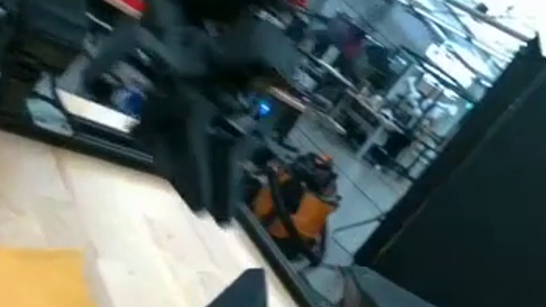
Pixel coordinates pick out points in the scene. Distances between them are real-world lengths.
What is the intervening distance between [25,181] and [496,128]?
255.6 centimetres

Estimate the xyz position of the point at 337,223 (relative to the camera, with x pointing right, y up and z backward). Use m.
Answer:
(0.526, -0.580, -4.129)

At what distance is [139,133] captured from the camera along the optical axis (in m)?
0.34

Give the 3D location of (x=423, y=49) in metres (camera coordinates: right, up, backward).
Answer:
(1.525, 1.051, -5.307)

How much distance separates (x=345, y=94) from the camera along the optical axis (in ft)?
18.05

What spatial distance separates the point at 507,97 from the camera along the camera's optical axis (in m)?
2.72

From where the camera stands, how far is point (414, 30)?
533.1 cm

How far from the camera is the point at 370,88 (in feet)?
18.01

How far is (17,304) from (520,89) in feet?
9.10

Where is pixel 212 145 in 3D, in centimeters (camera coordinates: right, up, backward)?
(-4.4, 0.5, -36.7)

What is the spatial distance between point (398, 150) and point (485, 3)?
5.307 ft

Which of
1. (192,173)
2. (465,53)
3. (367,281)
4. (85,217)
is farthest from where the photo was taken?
(465,53)

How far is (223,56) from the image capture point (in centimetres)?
36.4

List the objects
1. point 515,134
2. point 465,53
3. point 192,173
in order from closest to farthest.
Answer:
point 192,173
point 515,134
point 465,53

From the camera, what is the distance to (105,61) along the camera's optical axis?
0.30 metres

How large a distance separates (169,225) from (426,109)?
5.03 metres

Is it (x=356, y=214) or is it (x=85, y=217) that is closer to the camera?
(x=85, y=217)

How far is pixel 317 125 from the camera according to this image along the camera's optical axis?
5.57m

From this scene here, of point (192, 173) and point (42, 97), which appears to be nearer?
point (192, 173)

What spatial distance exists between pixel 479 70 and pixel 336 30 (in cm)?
149.0

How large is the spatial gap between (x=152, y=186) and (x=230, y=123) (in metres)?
0.37

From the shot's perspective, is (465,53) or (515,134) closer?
(515,134)

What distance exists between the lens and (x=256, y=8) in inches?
14.84
